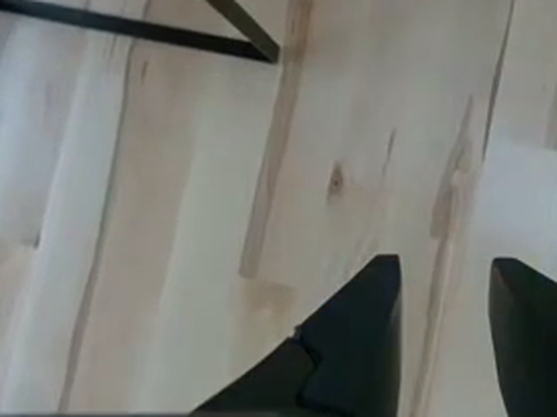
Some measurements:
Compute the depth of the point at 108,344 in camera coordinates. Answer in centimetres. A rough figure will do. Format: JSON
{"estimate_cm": 43}
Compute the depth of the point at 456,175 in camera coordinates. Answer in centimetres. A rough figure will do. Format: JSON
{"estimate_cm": 37}
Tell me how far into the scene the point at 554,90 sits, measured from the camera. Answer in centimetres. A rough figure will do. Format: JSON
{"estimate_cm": 36}
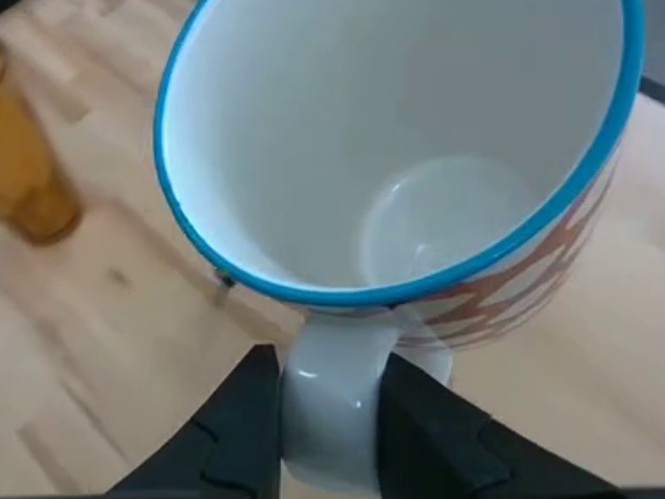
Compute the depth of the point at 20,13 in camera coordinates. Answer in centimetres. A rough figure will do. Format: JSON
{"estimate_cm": 61}
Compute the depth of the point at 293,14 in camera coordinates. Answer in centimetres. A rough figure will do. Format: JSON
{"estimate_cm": 13}
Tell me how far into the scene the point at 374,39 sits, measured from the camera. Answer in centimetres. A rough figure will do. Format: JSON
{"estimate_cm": 13}
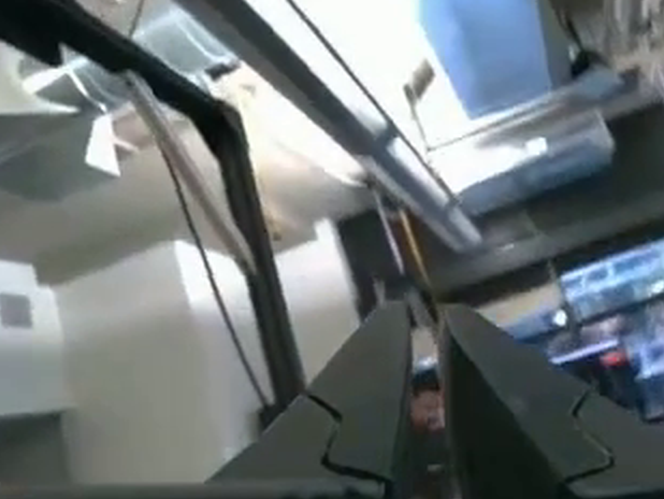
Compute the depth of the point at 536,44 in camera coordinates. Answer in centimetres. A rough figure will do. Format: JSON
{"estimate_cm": 341}
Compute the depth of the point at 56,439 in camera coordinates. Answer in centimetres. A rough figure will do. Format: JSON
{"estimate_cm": 495}
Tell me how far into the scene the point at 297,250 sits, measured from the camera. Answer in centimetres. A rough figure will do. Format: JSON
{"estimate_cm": 544}
